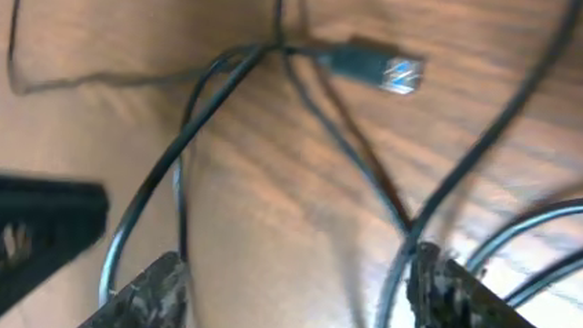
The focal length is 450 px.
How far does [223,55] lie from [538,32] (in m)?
0.164

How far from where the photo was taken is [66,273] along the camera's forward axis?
38.8 cm

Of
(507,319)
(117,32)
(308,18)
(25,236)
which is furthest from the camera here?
(117,32)

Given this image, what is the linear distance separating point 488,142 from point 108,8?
1.019 feet

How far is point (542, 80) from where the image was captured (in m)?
0.150

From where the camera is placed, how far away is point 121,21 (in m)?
0.334

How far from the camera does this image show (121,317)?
6.8 cm

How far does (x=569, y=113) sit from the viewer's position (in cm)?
14.5

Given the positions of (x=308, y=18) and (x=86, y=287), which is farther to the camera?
(x=86, y=287)

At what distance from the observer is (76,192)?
0.184 m

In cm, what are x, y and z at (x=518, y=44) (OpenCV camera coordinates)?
(8.0, -4.2, 15.5)

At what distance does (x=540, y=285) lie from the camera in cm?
15.2

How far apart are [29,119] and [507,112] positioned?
45.5 cm

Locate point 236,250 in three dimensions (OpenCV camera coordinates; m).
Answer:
(-0.030, 0.047, 0.249)

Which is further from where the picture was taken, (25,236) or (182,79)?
(182,79)

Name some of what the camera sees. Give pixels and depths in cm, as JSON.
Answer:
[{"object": "plug", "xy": [381, 66], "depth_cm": 18.8}]

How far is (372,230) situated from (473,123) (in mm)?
61

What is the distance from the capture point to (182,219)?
11.09 inches
